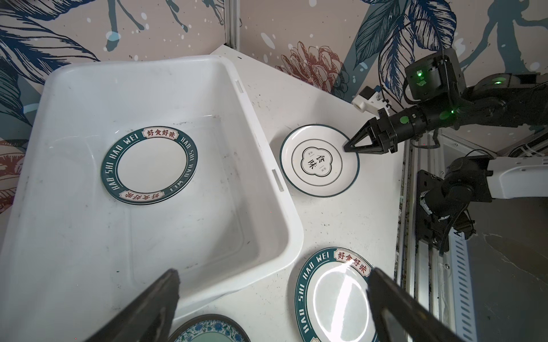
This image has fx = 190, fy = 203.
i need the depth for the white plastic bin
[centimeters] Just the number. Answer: 27.0
